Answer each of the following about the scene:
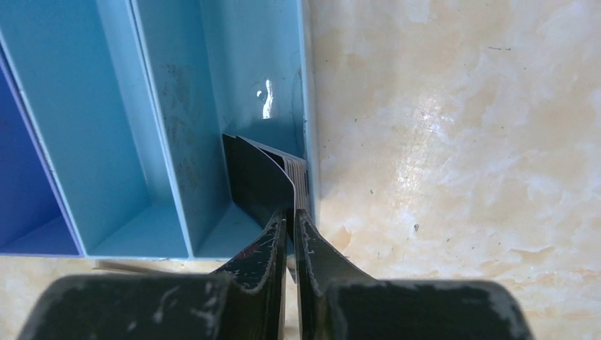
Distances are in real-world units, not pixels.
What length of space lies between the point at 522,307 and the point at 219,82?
288mm

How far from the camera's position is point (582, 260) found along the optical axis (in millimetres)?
219

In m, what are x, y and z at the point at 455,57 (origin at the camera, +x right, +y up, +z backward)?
(0.094, 0.070, -0.186)

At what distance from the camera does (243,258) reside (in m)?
0.09

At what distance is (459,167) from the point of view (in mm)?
209

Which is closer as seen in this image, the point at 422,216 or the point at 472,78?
the point at 472,78

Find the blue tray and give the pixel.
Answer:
[159,142]

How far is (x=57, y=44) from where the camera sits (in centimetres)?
17.3

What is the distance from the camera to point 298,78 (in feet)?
0.66

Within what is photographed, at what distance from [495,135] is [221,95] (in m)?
0.18

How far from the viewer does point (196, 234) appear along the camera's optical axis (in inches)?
7.05

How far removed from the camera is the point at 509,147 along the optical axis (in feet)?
0.65

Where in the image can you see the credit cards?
(264, 178)

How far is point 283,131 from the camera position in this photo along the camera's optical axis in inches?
8.48

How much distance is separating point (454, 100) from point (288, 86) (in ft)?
0.35

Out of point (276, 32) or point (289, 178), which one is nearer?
point (289, 178)

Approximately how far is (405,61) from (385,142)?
5.3 cm

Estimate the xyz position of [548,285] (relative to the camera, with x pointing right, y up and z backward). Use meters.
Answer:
(0.188, -0.086, -0.230)
